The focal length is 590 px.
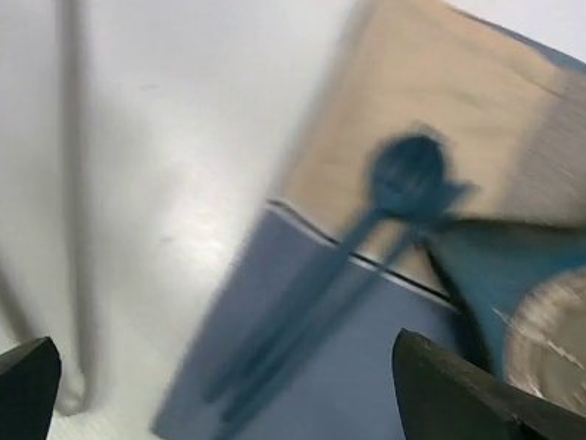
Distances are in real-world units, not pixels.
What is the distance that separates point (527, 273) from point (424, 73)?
4.68 inches

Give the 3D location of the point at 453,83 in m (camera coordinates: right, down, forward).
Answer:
(0.085, -0.072, 0.326)

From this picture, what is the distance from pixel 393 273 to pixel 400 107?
9.0 centimetres

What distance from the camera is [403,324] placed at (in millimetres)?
294

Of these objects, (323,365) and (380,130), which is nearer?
(323,365)

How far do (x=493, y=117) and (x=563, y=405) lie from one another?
0.149m

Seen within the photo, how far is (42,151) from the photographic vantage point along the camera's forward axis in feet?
1.036

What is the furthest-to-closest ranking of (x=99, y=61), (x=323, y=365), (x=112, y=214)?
(x=99, y=61), (x=112, y=214), (x=323, y=365)

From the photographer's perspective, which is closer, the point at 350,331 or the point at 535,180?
the point at 350,331

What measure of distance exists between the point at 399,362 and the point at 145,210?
0.198 meters

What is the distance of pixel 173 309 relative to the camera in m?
0.296

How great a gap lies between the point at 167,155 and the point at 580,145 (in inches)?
8.50

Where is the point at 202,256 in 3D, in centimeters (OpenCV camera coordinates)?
(-4.7, 1.9, 30.4)

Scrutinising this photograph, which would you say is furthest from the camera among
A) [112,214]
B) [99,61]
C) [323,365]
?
[99,61]

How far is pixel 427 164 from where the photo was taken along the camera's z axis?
1.006 ft

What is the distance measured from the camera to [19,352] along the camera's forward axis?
12.1cm

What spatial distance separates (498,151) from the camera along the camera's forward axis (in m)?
0.317

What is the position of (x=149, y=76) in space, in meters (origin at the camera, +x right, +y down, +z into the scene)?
(-0.081, -0.081, 0.331)

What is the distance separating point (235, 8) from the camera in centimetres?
34.4

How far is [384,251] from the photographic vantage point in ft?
0.993

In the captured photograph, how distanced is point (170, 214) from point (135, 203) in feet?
0.067

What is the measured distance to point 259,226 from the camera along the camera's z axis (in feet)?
0.957
